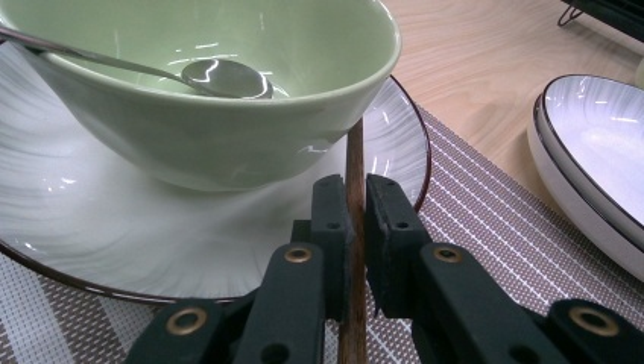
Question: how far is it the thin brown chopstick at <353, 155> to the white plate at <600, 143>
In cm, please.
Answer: 22.8 centimetres.

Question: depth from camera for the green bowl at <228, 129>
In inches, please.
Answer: 3.2 inches.

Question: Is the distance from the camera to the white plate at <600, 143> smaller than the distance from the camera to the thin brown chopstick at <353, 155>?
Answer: No.

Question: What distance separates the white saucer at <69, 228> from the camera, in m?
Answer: 0.109 metres.

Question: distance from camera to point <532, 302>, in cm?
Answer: 14.8 centimetres.

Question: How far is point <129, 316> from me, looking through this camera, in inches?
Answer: 4.3 inches.

